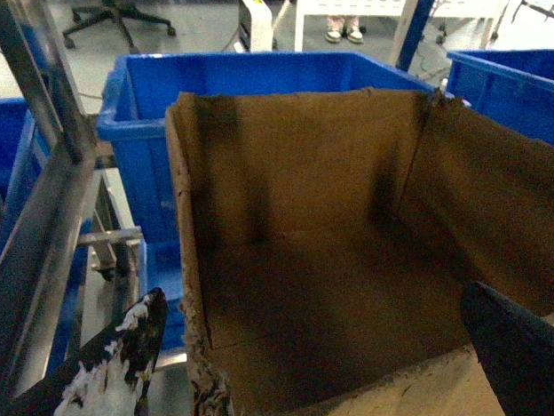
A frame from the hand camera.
the open box near (314, 264)–the surface at (458, 201) distance = 18.6 cm
the surface at (203, 170)–the surface at (546, 53) distance = 93.4 cm
the surface at (37, 300)–the surface at (463, 120) distance = 52.6 cm
the surface at (233, 308)–the surface at (42, 30) distance = 58.1 cm
nearer the camera, the open box near (314, 264) or the surface at (546, 53) = the open box near (314, 264)
the surface at (463, 120) observed depth = 39.2 cm
camera depth of the surface at (203, 170) = 38.9 cm
